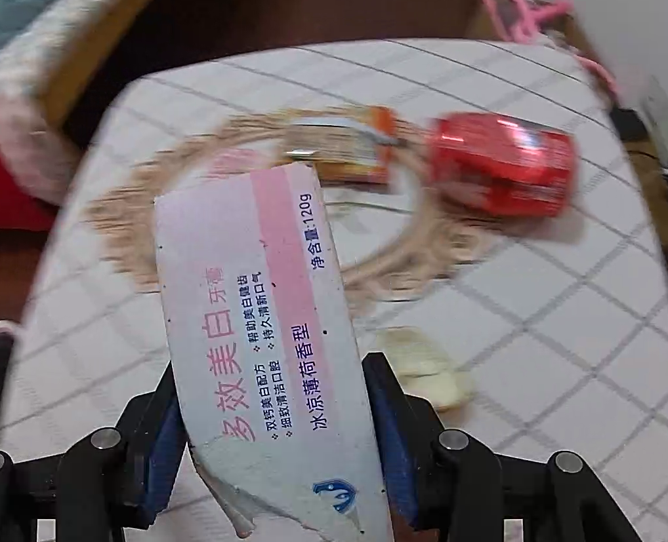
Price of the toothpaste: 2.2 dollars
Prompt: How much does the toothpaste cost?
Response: 2.2 dollars

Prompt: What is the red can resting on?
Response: The table with a white, line-patterned top

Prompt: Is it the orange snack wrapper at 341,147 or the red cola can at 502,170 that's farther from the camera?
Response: The orange snack wrapper.

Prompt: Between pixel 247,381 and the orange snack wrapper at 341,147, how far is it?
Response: Around 0.23 m.

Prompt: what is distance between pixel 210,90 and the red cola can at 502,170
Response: Around 0.31 m.

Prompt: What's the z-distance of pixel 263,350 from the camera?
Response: Around 0.09 m.

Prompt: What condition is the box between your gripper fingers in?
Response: It is torn and damaged at its lower end.

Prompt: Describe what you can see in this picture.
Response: A black gripper holds a worn white and pink toothpaste box above a white patterned table with a red can, a small orange and brown packet and a pale crumpled item on it.

